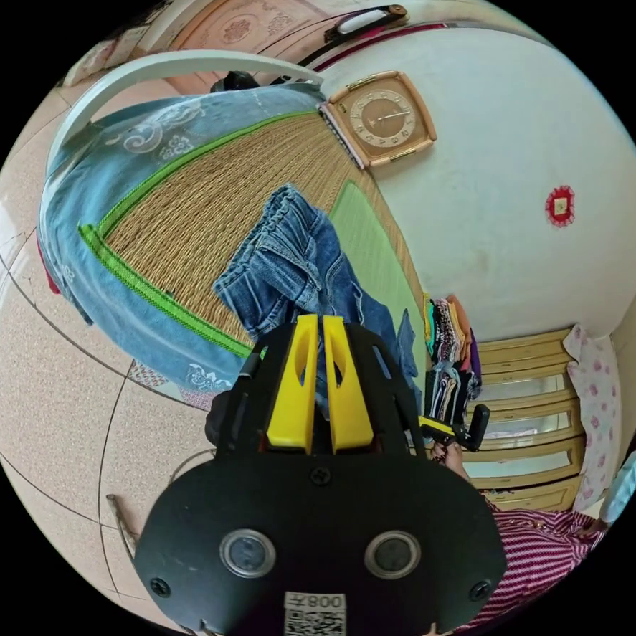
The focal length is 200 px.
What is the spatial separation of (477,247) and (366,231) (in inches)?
32.36

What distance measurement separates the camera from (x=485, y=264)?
95.4cm

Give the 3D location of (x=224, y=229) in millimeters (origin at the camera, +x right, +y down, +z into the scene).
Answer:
(-111, -104, 211)

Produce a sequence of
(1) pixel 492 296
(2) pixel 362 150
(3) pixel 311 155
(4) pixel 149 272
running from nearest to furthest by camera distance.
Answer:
1. (4) pixel 149 272
2. (3) pixel 311 155
3. (2) pixel 362 150
4. (1) pixel 492 296

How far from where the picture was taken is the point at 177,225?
165 mm

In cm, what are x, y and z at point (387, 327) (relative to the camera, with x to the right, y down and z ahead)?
(17.5, 2.2, 49.0)

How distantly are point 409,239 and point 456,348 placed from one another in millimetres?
734

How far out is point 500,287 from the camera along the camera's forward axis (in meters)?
1.029

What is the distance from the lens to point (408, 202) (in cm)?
83.9

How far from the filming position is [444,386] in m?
0.952

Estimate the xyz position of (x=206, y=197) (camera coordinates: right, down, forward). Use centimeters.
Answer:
(-13.2, -14.2, 19.2)

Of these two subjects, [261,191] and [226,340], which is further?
[261,191]

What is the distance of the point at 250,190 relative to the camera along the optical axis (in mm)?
250

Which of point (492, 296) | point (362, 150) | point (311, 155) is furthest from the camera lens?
point (492, 296)

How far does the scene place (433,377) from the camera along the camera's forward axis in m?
1.034

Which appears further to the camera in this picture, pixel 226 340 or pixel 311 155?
pixel 311 155

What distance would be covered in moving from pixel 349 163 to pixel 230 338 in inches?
28.77

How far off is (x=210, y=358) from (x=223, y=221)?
159 millimetres

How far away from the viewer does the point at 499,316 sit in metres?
1.256

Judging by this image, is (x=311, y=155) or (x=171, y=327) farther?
(x=311, y=155)

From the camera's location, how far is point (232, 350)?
193mm

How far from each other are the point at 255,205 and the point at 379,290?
0.467m

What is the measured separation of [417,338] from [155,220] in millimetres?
1107
